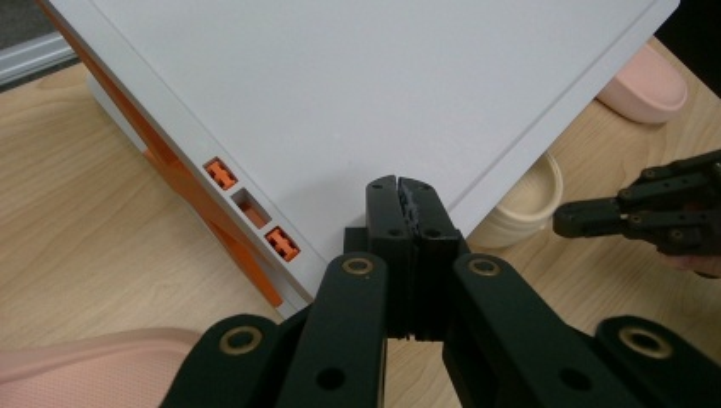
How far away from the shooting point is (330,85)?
12.4cm

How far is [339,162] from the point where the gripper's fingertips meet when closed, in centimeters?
2.6

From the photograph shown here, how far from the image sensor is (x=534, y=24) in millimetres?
157

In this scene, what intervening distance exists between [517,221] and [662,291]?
193 millimetres

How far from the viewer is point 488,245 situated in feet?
0.97

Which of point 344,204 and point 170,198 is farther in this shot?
point 170,198

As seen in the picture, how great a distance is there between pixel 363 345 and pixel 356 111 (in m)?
0.09

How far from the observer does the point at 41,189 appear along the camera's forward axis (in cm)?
25.0

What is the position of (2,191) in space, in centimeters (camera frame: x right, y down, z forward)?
(-23.9, -0.9, 24.4)

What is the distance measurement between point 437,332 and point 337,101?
0.08 metres

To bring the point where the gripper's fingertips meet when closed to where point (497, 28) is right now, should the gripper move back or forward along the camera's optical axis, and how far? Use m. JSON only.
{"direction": "forward", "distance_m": 0.038}

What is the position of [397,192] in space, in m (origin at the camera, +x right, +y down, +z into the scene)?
(0.009, -0.003, 0.095)

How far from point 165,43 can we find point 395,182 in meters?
0.09

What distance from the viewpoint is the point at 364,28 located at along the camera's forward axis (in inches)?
5.33

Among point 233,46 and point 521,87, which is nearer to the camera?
point 233,46

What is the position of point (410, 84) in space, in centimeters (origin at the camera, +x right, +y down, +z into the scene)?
(1.8, -4.3, 13.2)

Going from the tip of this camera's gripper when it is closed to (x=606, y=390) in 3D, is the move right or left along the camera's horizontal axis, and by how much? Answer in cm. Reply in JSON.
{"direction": "right", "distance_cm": 2.1}

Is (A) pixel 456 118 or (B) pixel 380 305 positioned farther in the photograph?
(A) pixel 456 118

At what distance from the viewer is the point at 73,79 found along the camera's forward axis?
0.28 metres

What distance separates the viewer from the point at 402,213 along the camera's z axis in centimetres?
8.6

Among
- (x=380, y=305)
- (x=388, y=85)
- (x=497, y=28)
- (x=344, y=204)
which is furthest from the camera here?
(x=497, y=28)

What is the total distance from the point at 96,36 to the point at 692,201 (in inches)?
13.02

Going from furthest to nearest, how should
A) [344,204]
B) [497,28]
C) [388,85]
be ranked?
[497,28], [388,85], [344,204]

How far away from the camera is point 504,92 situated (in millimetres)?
140

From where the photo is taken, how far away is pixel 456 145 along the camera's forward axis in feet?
0.42

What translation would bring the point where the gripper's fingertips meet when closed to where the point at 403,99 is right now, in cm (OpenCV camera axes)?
(0.5, -4.4, 1.5)

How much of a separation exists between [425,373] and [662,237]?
0.18 metres
